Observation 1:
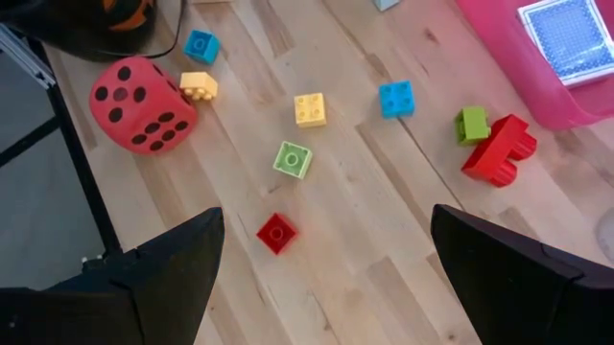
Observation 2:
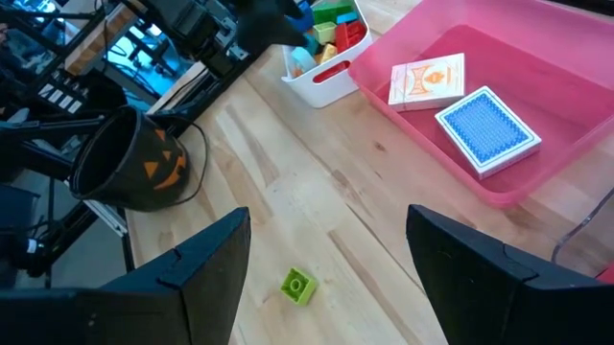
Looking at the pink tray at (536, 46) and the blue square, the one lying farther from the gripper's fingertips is the pink tray.
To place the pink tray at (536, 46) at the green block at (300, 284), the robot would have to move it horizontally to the left in the image.
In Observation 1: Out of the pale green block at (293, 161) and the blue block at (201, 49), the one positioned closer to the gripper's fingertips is the pale green block.
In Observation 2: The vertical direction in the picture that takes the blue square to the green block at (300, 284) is down.
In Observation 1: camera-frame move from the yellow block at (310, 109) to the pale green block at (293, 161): 1.9 centimetres to the left, 5.7 centimetres down and 0.3 centimetres back
